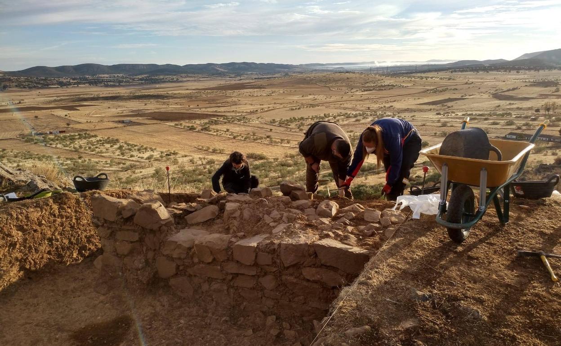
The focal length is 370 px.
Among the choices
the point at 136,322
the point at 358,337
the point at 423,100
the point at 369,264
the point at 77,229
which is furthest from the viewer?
the point at 423,100

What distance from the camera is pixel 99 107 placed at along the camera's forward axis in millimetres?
56219

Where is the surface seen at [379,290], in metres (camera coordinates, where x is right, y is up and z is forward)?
(0.83, -0.99, 3.12)

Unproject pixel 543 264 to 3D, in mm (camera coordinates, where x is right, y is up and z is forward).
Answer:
(2427, -849, 3420)

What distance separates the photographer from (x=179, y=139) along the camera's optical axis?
28375 millimetres

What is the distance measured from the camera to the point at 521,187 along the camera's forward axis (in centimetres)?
495

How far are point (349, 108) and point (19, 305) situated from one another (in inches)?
1724

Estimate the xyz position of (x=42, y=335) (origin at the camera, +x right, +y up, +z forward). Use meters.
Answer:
(-2.86, -1.95, 4.44)

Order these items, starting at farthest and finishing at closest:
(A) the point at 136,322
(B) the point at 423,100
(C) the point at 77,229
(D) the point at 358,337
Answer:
1. (B) the point at 423,100
2. (C) the point at 77,229
3. (A) the point at 136,322
4. (D) the point at 358,337

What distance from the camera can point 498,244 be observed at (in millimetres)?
3840

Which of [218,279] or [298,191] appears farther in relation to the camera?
[298,191]

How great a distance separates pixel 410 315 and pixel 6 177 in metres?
8.10

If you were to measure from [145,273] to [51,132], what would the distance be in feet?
108

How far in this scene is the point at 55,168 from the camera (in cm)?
1107

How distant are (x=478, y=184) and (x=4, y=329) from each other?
18.9 ft

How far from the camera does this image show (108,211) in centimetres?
529

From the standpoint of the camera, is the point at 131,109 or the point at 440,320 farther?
the point at 131,109

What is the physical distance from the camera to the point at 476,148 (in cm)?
409

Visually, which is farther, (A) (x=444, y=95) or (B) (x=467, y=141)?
(A) (x=444, y=95)

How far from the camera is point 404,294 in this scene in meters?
3.05

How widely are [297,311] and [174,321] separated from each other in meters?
1.54

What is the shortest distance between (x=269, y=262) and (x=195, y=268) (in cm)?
108

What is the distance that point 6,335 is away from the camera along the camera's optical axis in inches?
174
